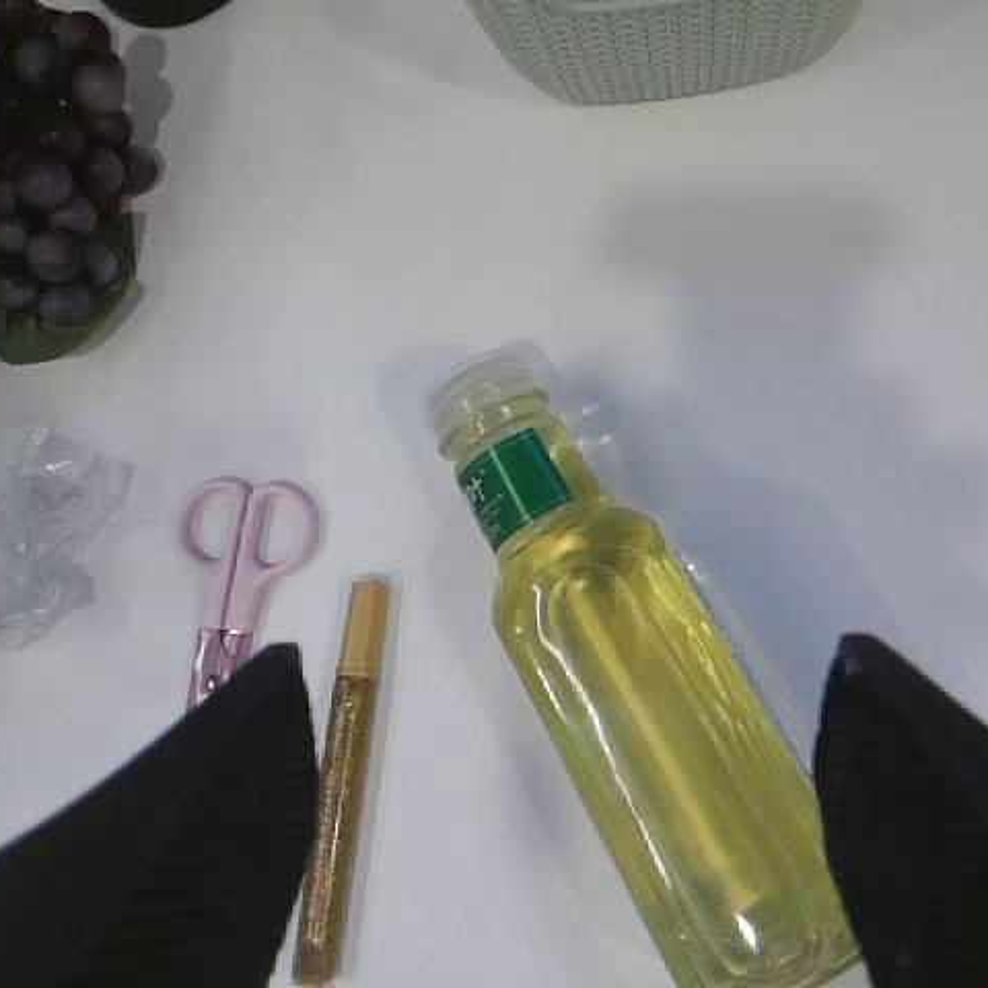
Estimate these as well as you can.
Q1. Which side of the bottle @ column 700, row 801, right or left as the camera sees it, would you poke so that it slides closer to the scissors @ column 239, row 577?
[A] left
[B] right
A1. B

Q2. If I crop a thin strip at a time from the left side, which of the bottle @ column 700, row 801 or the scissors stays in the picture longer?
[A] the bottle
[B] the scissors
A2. A

